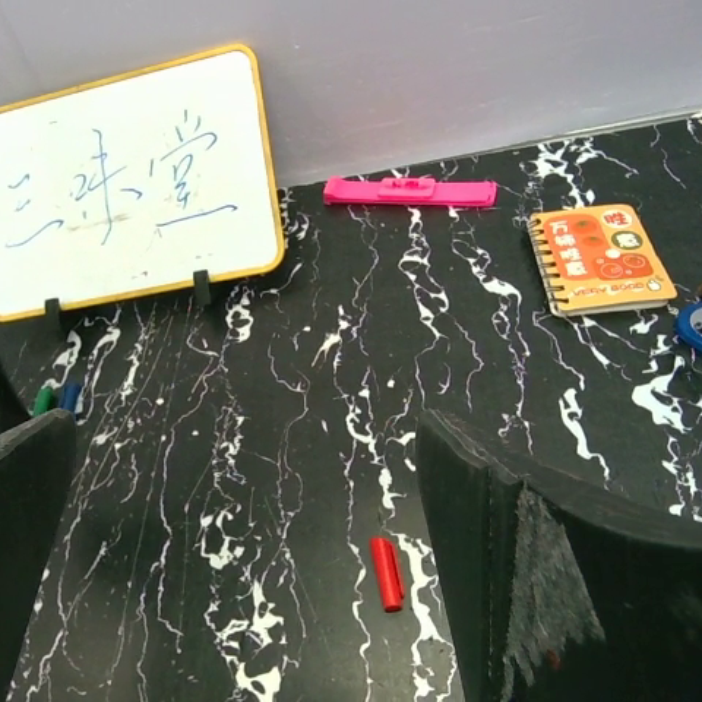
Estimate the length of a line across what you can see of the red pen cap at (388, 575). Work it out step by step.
Real size ~ 4.3 cm
Edges: (381, 537), (396, 611)
Size in pixels = sqrt((396 - 381)**2 + (611 - 537)**2) = 76 px
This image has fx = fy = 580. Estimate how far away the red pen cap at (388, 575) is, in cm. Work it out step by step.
Depth = focal length * real size / size in pixels = 580 * 4.3 / 76 = 32.8 cm
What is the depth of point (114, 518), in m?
0.424
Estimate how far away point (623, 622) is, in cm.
6.5
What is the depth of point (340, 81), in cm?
53.8
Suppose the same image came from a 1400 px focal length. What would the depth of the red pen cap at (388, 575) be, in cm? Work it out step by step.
Depth = focal length * real size / size in pixels = 1400 * 4.3 / 76 = 79.2 cm
